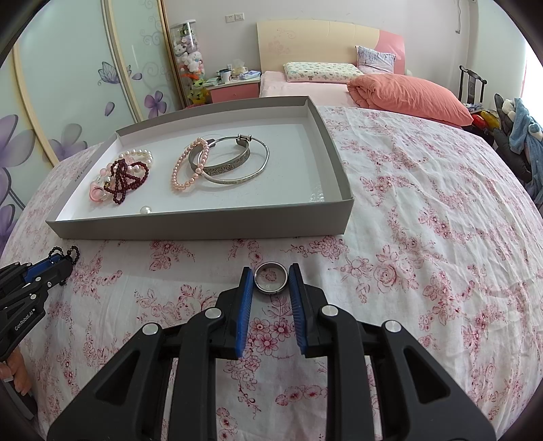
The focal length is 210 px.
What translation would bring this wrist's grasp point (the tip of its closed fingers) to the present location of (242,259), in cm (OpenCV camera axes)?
(-2.0, -1.0, 1.0)

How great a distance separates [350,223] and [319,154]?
0.274 ft

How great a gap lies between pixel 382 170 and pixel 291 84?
1.488 meters

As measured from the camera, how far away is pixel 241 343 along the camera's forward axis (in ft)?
0.214

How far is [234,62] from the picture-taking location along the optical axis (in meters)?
1.600

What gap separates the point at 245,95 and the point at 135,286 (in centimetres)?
187.2

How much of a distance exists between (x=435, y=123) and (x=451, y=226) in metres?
0.290

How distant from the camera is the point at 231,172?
198 mm

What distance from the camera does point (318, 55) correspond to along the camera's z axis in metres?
1.487

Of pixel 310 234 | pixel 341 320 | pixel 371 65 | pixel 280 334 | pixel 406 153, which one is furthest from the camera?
pixel 371 65

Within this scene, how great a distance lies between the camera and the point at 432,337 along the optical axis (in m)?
0.087

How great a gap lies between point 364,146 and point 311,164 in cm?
8.3

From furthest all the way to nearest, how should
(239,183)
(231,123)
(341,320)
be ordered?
(231,123) > (239,183) > (341,320)

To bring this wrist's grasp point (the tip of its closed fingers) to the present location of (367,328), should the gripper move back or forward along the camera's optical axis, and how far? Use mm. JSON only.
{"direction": "back", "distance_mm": 63}

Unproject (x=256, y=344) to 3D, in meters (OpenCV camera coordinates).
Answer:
(-0.008, 0.070, 0.103)

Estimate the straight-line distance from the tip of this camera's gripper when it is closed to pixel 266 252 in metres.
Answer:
0.020

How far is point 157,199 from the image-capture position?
0.605 ft

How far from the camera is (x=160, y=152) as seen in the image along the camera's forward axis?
244 mm

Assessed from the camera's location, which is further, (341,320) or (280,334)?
(280,334)

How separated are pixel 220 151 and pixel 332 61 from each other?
2.046 meters

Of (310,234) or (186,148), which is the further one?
(186,148)

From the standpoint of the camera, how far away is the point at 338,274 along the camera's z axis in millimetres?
126

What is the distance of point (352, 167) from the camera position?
19.4 cm

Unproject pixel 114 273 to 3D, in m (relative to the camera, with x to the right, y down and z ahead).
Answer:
(-0.131, 0.044, 0.135)

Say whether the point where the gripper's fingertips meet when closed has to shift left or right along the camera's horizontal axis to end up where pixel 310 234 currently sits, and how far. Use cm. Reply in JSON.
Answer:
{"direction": "right", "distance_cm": 2.6}

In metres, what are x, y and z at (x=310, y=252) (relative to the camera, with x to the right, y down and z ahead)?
(0.026, 0.022, 0.138)

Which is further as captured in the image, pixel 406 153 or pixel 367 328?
pixel 406 153
